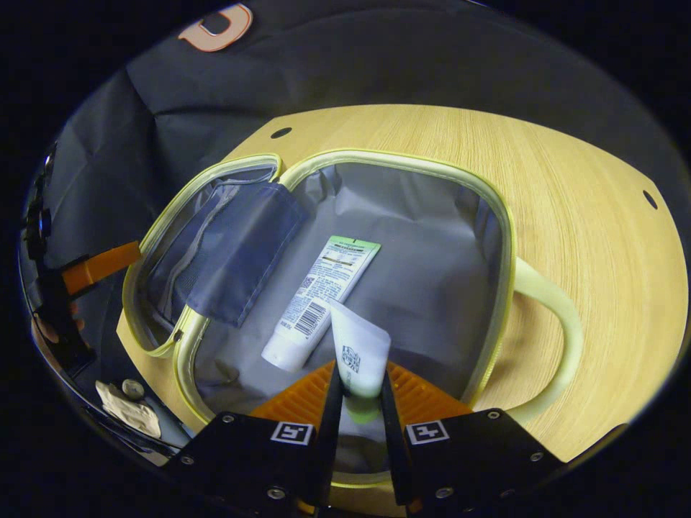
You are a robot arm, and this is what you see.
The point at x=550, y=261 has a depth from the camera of 6 inches.
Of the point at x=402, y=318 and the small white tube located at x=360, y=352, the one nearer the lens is the small white tube located at x=360, y=352.
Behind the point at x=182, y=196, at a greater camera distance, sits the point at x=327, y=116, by 7 inches.
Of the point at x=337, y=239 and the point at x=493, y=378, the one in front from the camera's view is the point at x=493, y=378.
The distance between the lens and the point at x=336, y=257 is 8 inches.
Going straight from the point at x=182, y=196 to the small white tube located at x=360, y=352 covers 14 inches.
